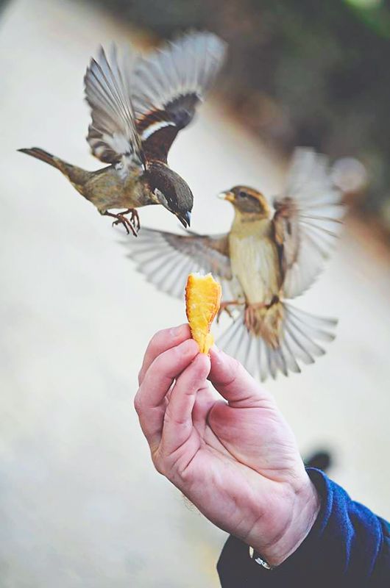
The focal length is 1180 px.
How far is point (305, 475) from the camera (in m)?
0.86
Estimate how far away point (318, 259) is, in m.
0.82
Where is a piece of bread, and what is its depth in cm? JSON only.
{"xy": [201, 307], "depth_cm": 73.5}
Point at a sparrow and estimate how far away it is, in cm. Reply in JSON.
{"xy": [260, 265], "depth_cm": 81.1}
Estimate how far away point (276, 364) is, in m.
0.84
